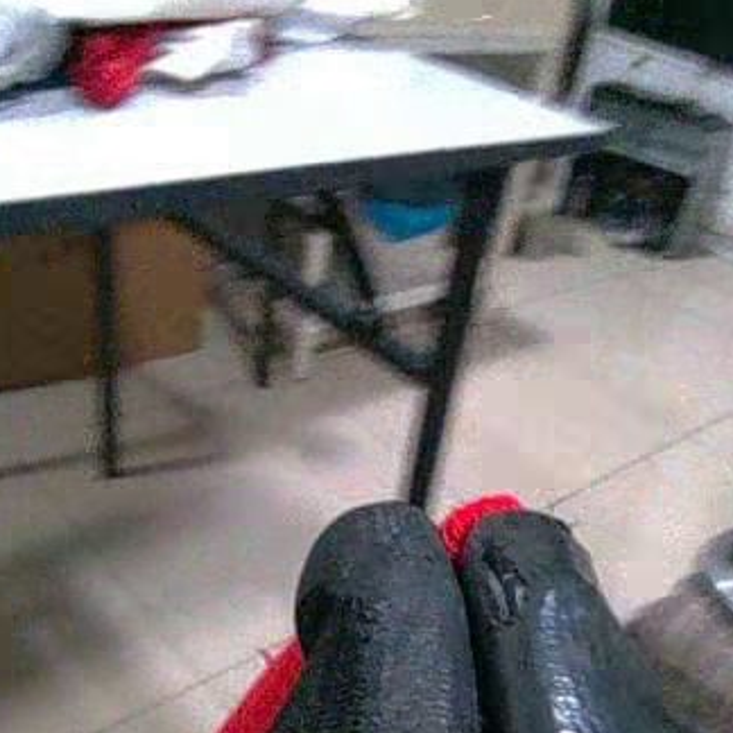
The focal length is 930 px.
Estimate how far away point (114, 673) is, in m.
1.064
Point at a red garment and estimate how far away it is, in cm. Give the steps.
Pixel: (109, 57)
Edge pixels: (71, 66), (143, 66)
Size in pixels = 143 - 71 = 72 px
True size ≈ 4.0 cm
Distance = focal length · true size / size in pixels = 930 · 4.0 / 72 = 51.7 cm
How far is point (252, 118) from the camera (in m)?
0.532
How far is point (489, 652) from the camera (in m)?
0.072
